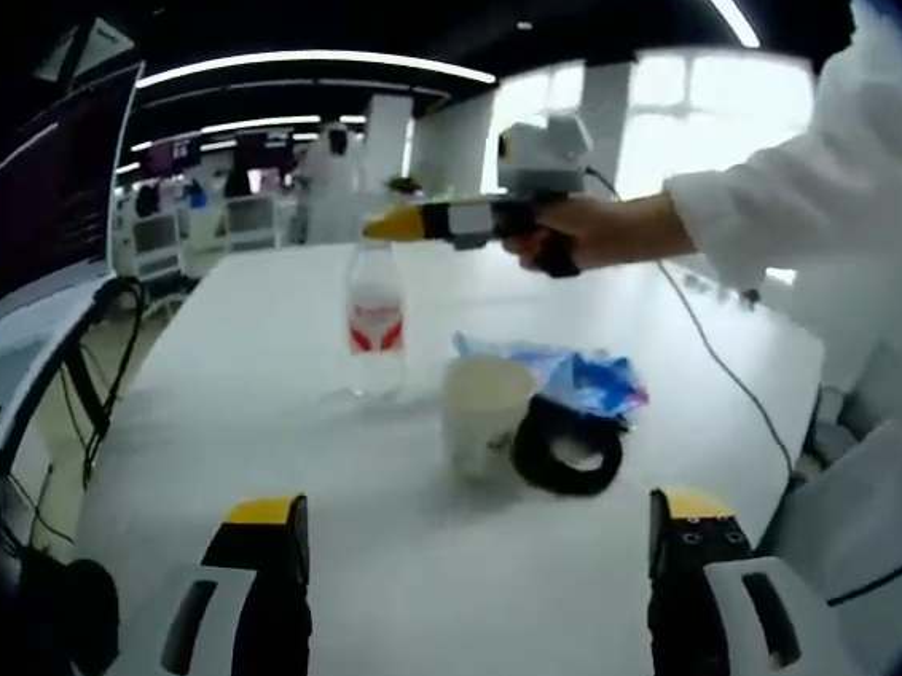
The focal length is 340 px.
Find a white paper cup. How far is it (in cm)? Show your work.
Position in the image: (486, 389)
Edges: (466, 477), (496, 358)
Size in the image = sqrt((496 - 466)**2 + (477 - 358)**2) = 123 px
Real size ~ 9.6 cm
Depth = focal length * real size / size in the image = 340 * 9.6 / 123 = 26.5 cm
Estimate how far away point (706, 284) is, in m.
1.27
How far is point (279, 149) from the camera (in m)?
2.39
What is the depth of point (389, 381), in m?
0.31
